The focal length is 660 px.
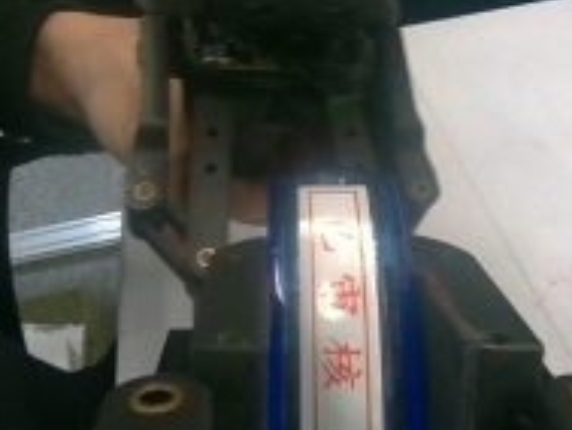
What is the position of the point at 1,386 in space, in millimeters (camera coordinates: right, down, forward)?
(-141, 85, 319)

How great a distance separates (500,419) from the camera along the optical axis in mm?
74

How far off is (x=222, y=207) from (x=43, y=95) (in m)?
0.126

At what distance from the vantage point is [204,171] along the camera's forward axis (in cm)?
16.3

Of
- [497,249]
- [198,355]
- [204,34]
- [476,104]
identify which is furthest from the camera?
[476,104]

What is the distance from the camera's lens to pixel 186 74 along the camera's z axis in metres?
0.175

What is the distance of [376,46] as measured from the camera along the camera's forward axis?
0.180 m

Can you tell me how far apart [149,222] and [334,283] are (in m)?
0.083

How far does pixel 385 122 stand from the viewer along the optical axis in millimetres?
177

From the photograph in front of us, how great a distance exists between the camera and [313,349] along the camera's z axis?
85 mm

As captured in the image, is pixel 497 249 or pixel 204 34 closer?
pixel 204 34

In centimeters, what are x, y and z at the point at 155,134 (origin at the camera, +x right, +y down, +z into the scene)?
(-3.2, -2.0, 16.3)

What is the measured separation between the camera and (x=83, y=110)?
24.1 centimetres

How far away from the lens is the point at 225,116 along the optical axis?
17.1 cm

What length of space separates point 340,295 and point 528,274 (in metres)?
0.255

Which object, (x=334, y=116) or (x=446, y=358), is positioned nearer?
(x=446, y=358)

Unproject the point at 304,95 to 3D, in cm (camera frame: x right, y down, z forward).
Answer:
(0.5, -3.2, 18.1)

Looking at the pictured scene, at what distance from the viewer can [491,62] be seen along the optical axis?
457 millimetres

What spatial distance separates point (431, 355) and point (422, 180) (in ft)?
0.304

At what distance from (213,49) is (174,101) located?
1.7 centimetres

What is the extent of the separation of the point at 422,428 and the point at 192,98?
0.115 m

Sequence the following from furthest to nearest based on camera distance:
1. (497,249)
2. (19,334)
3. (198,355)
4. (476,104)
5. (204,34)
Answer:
(19,334) > (476,104) > (497,249) > (204,34) > (198,355)

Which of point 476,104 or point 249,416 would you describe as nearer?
point 249,416
